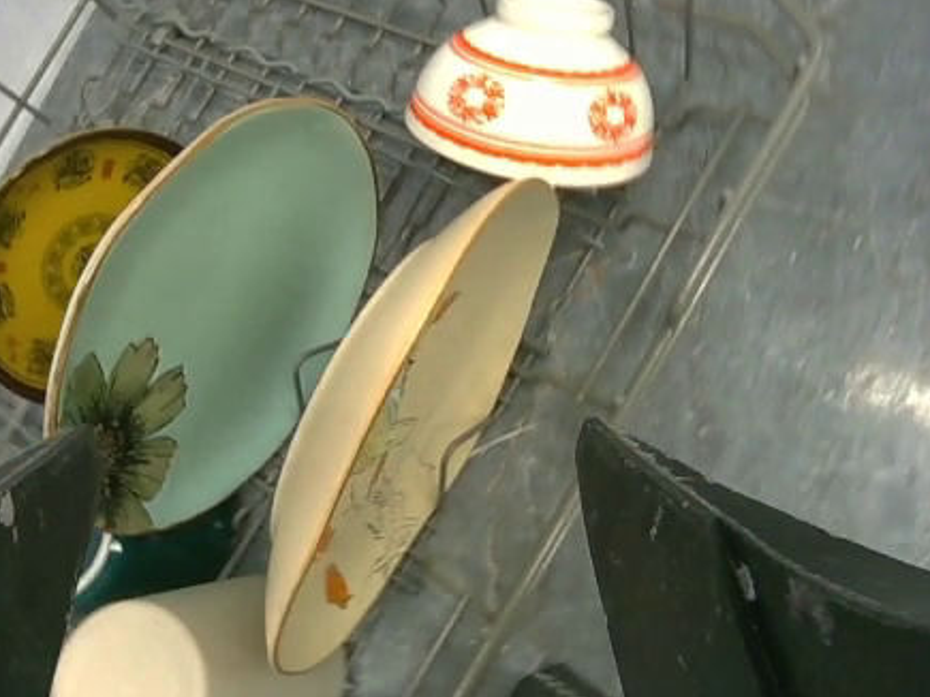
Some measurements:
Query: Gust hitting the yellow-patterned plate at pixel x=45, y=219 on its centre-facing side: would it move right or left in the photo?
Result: left
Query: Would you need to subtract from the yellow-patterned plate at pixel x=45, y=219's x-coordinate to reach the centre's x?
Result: no
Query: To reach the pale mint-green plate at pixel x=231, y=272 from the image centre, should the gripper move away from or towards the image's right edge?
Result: away from
